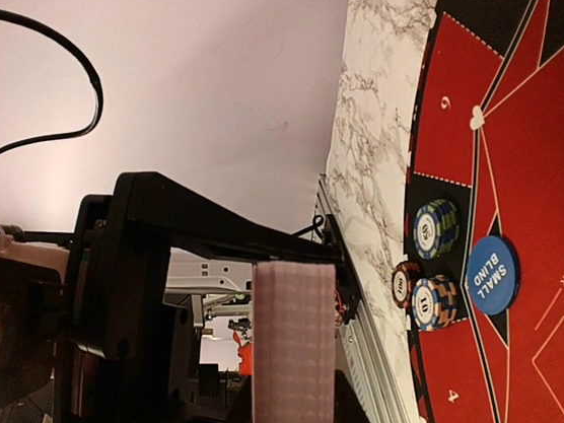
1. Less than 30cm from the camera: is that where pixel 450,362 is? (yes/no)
Yes.
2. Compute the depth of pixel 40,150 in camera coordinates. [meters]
Roughly 0.638m.
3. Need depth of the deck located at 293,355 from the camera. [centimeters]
Roughly 7.1cm.
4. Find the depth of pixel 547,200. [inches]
Roughly 5.6in.
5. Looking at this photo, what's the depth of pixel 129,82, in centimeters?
Roughly 57.7cm.
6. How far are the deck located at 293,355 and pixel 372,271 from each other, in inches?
Roughly 13.6in.
